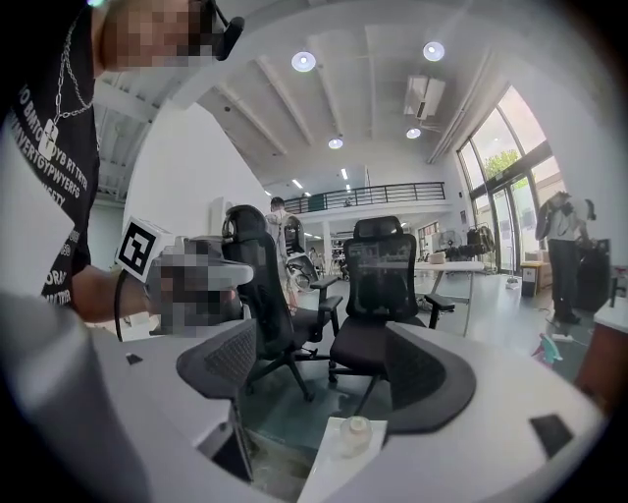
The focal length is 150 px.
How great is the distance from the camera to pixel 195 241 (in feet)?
2.583

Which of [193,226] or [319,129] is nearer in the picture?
[193,226]

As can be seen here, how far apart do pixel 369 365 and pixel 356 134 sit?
7.333 m

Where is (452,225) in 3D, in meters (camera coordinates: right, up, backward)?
(5.090, 0.917, -4.313)

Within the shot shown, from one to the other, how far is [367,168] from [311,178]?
2494 mm

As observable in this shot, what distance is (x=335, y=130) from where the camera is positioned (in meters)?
5.135

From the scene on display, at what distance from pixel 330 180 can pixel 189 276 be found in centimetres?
685.5

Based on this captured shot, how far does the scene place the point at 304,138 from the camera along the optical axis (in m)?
5.509

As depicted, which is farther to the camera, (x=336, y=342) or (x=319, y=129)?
(x=319, y=129)

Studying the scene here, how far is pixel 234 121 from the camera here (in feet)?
13.276

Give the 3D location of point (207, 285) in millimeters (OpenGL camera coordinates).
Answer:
(-139, -45, -163)

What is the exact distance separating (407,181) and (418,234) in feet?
8.264

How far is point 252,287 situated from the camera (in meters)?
0.722

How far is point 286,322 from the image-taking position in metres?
0.704

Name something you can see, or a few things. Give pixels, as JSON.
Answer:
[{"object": "bottle", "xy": [352, 432]}]

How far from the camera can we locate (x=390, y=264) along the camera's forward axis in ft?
3.172

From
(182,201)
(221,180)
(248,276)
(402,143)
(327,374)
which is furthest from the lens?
(402,143)

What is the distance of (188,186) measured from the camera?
1682 mm
